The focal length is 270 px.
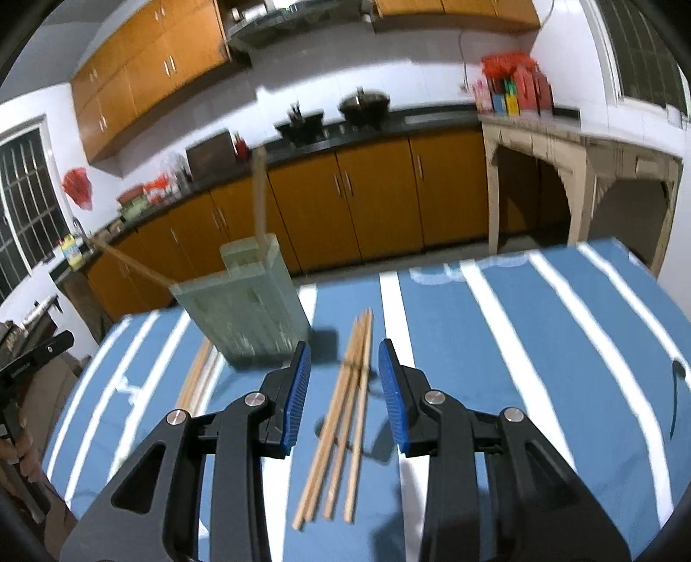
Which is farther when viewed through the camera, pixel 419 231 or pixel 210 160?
pixel 210 160

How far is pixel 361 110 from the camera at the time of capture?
1.268 meters

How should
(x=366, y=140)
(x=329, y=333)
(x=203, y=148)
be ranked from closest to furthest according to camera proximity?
1. (x=329, y=333)
2. (x=366, y=140)
3. (x=203, y=148)

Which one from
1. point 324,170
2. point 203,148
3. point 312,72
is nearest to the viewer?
point 324,170

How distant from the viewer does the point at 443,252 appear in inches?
60.73

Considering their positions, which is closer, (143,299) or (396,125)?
(396,125)

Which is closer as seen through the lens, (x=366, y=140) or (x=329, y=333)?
(x=329, y=333)

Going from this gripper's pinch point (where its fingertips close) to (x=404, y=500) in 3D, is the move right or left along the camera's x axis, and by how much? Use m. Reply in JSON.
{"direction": "right", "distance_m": 0.048}

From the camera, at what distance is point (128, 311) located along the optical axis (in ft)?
4.422

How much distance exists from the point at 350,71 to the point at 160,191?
1.757 metres

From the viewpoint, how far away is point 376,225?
1465 mm

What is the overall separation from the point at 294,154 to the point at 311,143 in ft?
0.480

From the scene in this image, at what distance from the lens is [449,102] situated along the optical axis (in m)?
1.452

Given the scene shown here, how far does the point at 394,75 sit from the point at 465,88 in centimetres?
51.5

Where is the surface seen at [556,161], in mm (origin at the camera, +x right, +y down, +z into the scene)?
(659, -374, 572)

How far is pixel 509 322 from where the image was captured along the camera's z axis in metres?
0.287

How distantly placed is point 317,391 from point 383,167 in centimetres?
122.8

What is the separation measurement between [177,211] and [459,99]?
204.5 cm

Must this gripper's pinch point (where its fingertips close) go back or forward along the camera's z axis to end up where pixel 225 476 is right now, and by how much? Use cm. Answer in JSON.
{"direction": "back", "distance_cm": 8.3}

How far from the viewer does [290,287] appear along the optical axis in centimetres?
29.2

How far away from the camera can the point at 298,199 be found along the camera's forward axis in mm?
1385

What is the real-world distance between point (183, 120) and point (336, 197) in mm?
1502

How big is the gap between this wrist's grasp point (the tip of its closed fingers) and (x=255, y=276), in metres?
0.147

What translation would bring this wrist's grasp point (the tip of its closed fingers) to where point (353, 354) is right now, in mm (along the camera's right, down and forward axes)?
(8, 50, 178)

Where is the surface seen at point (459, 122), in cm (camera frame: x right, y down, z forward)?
(57.4, -79.7, 108.4)

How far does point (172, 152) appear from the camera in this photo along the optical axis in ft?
5.550

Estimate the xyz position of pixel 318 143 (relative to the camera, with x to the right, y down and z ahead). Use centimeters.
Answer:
(-14.1, -72.5, 127.8)
